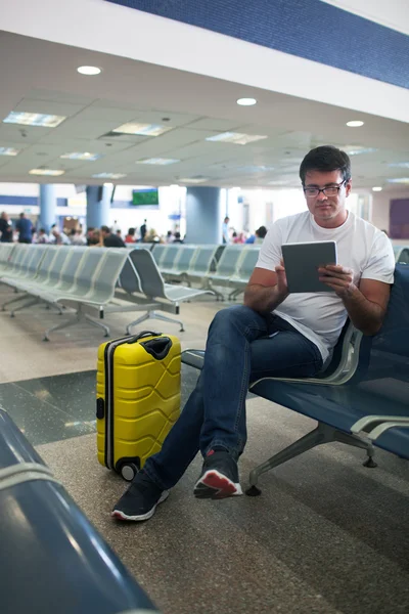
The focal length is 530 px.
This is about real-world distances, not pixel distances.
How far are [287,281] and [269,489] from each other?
0.77m

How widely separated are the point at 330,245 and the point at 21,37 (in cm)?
351

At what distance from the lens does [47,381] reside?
3.47m

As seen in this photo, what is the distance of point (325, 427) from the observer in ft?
6.61

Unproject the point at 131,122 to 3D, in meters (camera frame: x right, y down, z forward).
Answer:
(-1.20, -3.03, 8.78)

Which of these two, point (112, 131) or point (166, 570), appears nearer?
point (166, 570)

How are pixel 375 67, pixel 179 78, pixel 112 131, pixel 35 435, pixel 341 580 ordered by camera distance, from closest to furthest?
pixel 341 580, pixel 35 435, pixel 179 78, pixel 375 67, pixel 112 131

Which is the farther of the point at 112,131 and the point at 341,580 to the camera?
the point at 112,131

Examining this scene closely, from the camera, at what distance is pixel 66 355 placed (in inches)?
167

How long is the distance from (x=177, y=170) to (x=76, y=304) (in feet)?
34.1

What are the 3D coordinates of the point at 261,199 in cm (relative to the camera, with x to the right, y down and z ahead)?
(323, -615, 3047)

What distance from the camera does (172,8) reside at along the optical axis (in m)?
4.59

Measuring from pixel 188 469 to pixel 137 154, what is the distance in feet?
34.5

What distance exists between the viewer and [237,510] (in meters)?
1.84

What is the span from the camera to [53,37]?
164 inches

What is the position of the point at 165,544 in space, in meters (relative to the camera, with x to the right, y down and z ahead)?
(-0.12, 0.71, 1.61)

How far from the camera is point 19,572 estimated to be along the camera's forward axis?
0.54m

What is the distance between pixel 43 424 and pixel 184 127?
7.32 meters

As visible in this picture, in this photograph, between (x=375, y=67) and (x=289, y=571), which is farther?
(x=375, y=67)

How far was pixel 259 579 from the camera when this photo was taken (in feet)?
4.73

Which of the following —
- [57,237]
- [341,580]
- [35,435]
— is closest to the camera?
[341,580]

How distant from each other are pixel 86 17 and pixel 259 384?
3.67 m

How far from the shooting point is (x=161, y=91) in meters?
5.75
